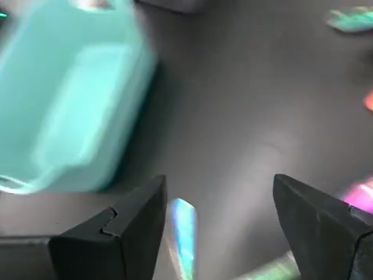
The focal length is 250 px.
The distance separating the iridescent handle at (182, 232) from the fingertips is 5.0 inches.
